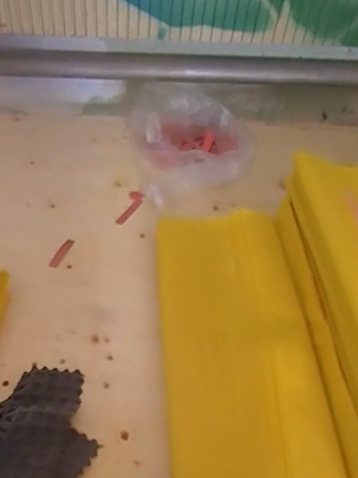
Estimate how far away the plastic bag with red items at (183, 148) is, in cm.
63.6
